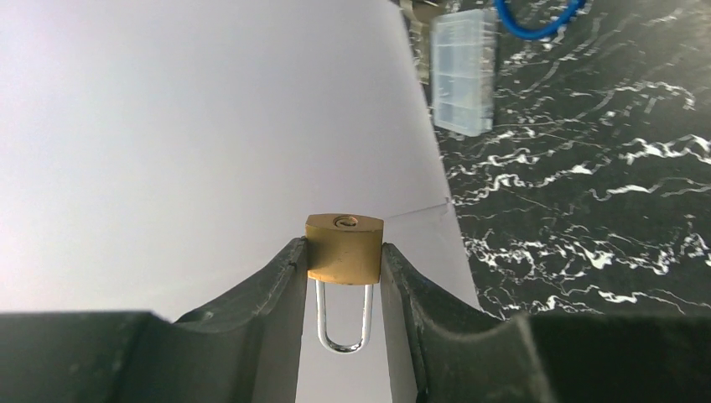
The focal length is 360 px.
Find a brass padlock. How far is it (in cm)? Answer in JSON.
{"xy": [344, 235], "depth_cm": 13.4}
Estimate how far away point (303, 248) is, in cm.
13.3
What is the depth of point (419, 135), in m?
0.86
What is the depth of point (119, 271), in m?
0.69
